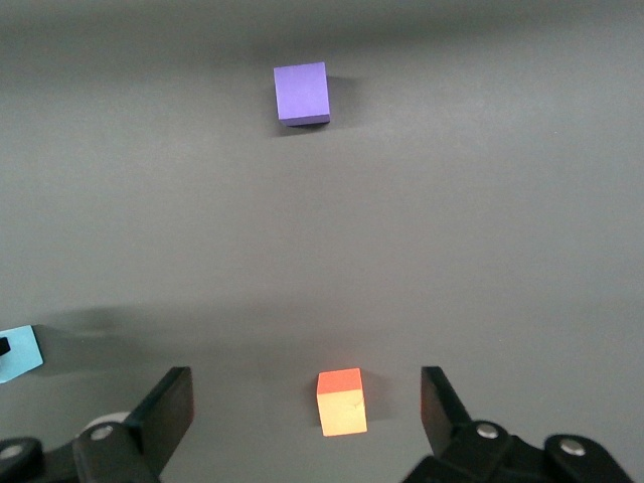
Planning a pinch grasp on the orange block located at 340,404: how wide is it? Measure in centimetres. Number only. 6.4
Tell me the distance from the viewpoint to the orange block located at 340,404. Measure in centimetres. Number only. 51.4
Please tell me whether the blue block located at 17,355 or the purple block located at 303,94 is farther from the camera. blue block
